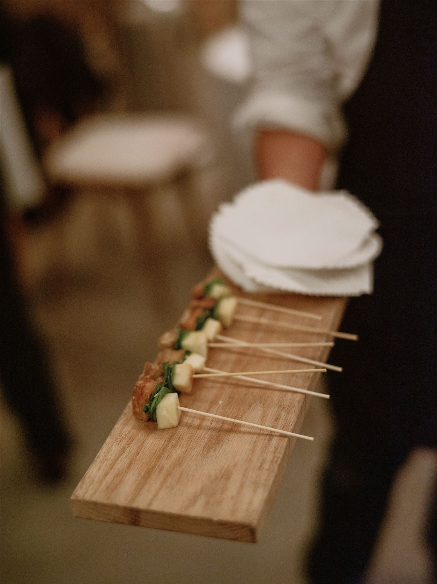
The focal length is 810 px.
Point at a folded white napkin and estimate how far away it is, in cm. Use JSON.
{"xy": [296, 241], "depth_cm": 80.7}
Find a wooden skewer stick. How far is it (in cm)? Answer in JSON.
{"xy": [244, 423], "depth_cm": 64.8}
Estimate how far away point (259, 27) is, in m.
0.958
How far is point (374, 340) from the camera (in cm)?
89.1
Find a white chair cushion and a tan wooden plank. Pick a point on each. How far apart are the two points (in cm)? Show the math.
White chair cushion: at (127, 149), depth ~ 174.0 cm
Tan wooden plank: at (207, 447), depth ~ 63.9 cm
Gap in the image plane ~ 46.5 cm
Depth gap = 174.0 - 63.9 = 110.1 cm
Straight-line distance = sqrt(gap in the image plane**2 + depth gap**2) = sqrt(46.5**2 + 110.1**2) = 119.5 cm
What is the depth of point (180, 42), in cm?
232.9
